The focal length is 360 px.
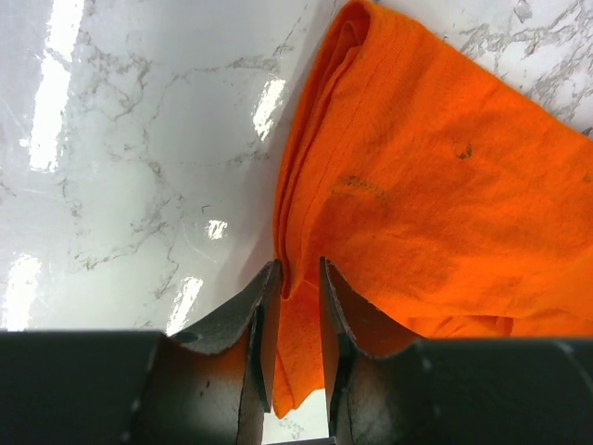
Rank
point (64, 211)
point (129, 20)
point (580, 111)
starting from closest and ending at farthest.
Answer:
1. point (129, 20)
2. point (64, 211)
3. point (580, 111)

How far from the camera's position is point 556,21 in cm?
15.0

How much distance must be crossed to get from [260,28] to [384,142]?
6.3 cm

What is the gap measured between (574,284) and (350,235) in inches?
7.74

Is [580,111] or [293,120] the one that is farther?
[580,111]

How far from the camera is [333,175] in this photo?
0.148m

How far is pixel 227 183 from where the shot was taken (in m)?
0.142

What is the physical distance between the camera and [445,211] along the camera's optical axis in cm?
16.1

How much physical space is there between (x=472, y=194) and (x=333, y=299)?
9.4 cm

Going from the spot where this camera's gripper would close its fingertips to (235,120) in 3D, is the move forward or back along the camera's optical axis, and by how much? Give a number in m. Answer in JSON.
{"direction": "back", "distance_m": 0.020}

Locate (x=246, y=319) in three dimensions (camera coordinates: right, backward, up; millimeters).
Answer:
(-13, -87, -23)

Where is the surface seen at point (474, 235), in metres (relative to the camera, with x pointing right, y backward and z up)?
(0.078, -0.164, -0.005)

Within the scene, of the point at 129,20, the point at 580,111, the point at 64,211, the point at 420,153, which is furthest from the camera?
the point at 580,111

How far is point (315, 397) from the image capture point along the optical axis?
256mm

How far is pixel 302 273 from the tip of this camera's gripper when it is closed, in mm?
14

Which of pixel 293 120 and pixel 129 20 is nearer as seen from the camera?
pixel 129 20

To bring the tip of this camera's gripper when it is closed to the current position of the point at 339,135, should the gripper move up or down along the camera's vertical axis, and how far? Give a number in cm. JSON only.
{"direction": "up", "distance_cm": 5.2}

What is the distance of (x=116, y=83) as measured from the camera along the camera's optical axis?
111mm

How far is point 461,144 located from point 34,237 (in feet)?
0.563

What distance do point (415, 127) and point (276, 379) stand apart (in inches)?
5.12

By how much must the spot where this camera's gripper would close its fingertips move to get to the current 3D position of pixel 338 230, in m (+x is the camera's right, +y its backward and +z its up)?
(0.018, -0.008, 0.016)

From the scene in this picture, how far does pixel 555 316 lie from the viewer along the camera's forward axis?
0.984 feet

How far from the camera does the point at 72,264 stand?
140mm

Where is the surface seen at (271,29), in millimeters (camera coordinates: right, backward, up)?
(-10, -117, 63)

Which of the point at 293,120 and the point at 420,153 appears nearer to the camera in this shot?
the point at 293,120

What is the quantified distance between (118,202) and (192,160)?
3.1cm

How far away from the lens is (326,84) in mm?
126
